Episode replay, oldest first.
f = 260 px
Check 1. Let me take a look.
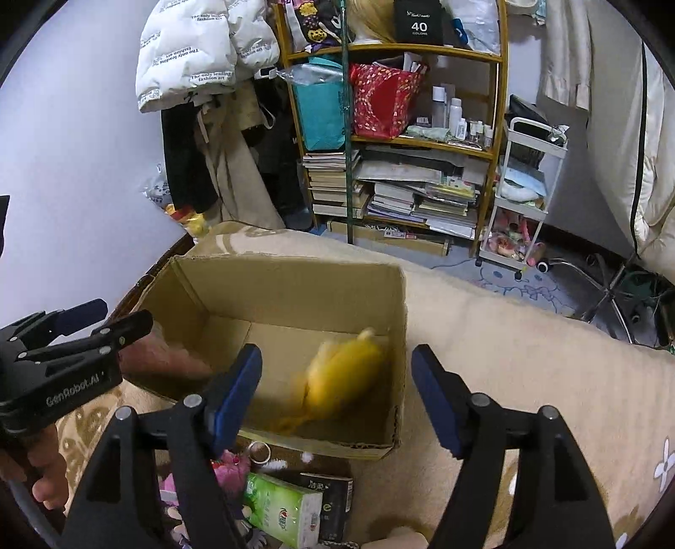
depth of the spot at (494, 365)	244 mm
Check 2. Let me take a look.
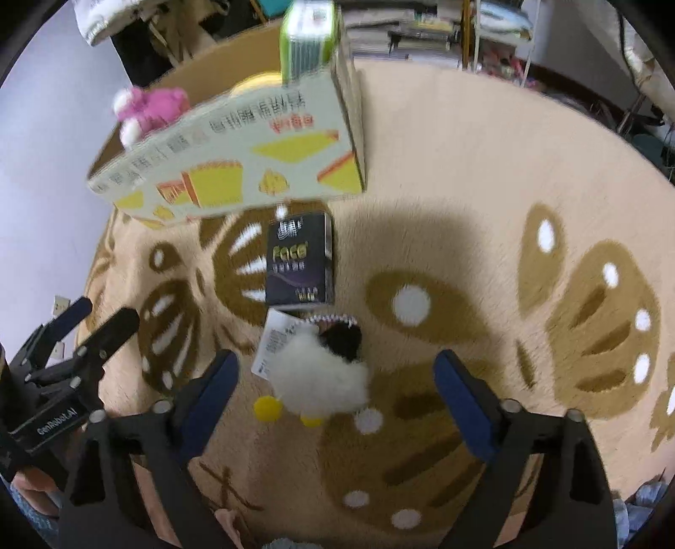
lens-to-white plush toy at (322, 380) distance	130 mm
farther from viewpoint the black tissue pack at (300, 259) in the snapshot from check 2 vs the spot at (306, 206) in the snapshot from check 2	the spot at (306, 206) in the snapshot from check 2
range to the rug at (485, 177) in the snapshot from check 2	176 mm
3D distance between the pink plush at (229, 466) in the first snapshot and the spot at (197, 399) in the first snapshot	167 mm
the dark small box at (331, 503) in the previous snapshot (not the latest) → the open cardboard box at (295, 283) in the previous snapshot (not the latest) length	203 mm
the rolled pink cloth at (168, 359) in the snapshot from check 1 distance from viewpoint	190 mm
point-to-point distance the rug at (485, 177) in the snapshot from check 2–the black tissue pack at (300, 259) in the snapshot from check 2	161 mm
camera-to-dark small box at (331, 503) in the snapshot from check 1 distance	156 mm
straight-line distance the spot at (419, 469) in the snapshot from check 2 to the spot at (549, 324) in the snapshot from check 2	139 mm
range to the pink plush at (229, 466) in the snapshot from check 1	169 mm
